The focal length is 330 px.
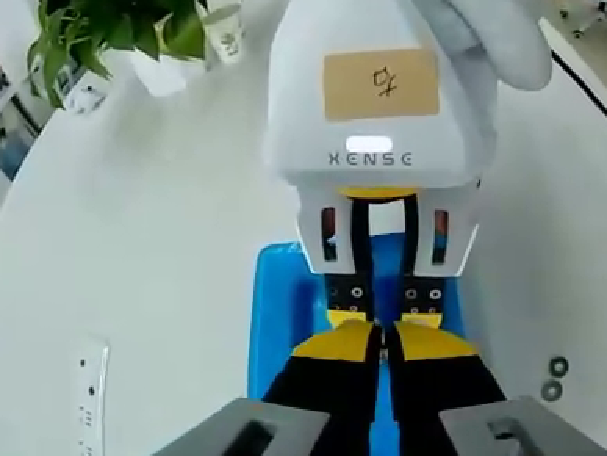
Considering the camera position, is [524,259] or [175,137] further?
[175,137]

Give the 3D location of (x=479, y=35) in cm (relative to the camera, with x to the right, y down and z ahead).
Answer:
(3.8, -4.3, 5.8)

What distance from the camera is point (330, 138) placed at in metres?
0.071

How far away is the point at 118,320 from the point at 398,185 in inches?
12.73

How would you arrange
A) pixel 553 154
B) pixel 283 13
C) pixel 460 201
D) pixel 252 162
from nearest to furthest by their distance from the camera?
pixel 460 201, pixel 553 154, pixel 252 162, pixel 283 13

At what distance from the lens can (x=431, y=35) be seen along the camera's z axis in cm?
6.0

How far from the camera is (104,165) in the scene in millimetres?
444

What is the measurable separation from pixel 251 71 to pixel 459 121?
45.1 centimetres

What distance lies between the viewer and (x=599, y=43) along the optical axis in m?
1.209

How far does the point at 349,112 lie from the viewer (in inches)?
2.69

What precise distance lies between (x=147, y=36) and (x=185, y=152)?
15.3 cm

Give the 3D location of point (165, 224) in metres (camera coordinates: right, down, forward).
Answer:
(-0.150, 0.001, 0.335)

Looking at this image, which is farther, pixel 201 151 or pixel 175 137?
pixel 175 137

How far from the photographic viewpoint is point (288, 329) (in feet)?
0.752

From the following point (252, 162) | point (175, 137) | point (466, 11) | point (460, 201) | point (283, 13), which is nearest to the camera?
point (466, 11)

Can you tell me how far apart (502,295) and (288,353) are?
0.156m

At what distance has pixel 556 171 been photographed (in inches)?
9.00

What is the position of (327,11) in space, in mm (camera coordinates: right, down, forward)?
(4, -52, 69)

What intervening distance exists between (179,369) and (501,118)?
0.383 meters

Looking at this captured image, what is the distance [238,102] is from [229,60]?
0.124 m

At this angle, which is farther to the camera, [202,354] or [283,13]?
[283,13]

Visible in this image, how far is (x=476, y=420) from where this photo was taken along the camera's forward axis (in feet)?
0.167

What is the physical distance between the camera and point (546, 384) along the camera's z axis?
0.522 feet
